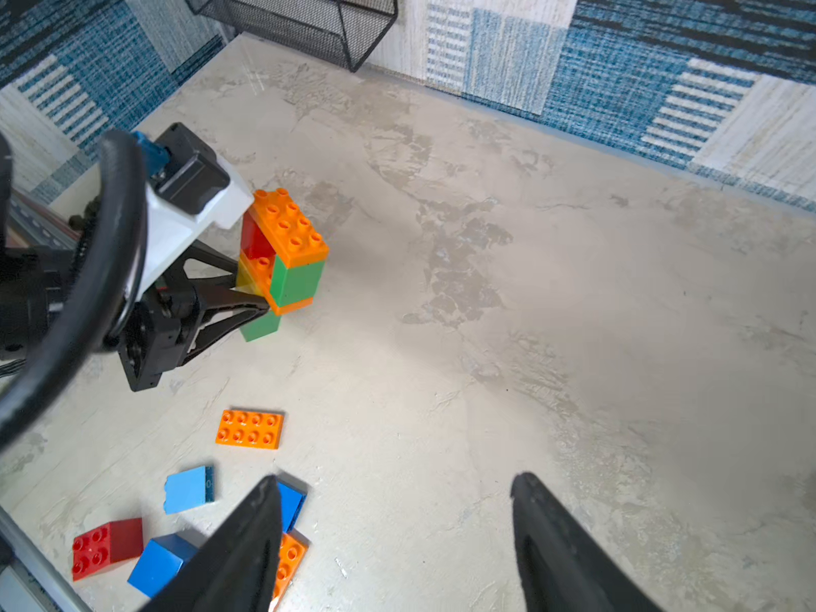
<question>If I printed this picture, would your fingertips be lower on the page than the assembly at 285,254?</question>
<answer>Yes.</answer>
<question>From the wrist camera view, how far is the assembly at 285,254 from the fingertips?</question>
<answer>About 184 millimetres from the assembly at 285,254.</answer>
